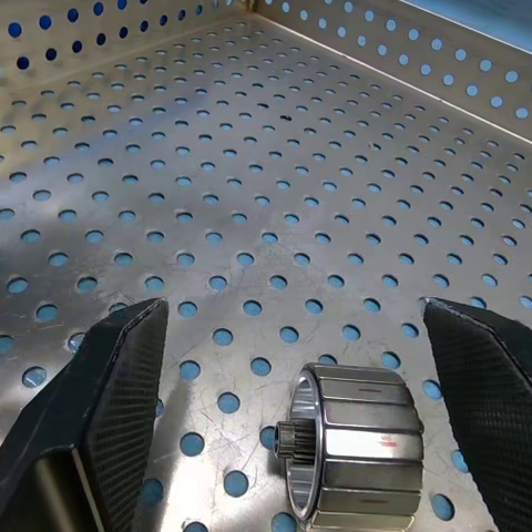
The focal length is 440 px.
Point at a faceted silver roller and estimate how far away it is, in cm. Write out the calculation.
Position in the image: (350, 440)
Edges: (275, 447), (422, 447)
Span in pixels = 422 - 275 = 147 px
True span ~ 3.4 cm
Depth = focal length * true span / span in pixels = 440 * 3.4 / 147 = 10.2 cm
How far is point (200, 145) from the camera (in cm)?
20.2
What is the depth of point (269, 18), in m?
0.307
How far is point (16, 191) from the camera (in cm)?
16.6
